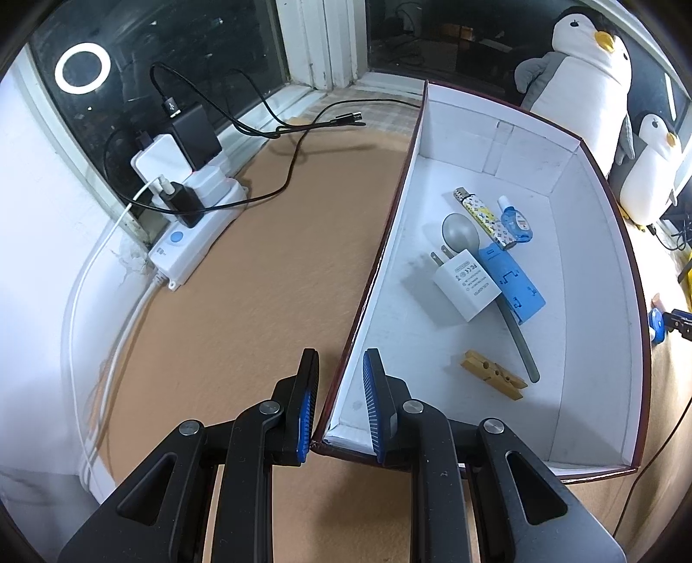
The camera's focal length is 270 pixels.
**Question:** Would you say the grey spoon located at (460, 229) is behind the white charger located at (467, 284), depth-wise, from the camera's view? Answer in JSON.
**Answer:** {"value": true}

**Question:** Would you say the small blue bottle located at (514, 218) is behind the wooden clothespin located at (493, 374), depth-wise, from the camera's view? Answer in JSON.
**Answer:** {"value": true}

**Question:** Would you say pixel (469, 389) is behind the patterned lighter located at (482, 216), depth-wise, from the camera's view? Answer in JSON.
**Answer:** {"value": false}

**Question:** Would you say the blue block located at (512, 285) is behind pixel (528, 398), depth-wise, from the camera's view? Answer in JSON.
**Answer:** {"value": true}

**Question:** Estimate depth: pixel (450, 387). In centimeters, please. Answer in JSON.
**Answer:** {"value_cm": 17.6}

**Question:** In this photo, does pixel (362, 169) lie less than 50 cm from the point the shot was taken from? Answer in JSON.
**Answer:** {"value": true}

